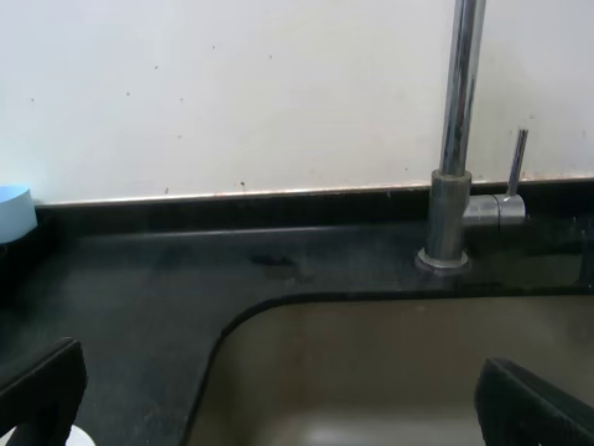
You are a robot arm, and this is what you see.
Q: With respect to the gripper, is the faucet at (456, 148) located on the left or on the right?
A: Right.
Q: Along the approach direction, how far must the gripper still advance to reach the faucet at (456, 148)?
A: 29.5cm.
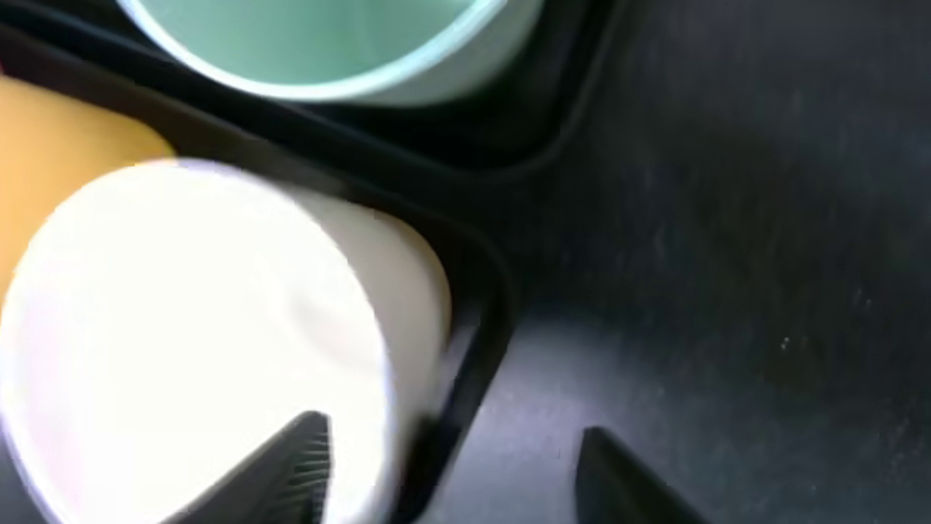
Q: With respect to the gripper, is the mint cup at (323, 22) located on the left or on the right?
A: Left.
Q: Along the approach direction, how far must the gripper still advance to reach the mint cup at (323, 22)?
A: 9.0cm.
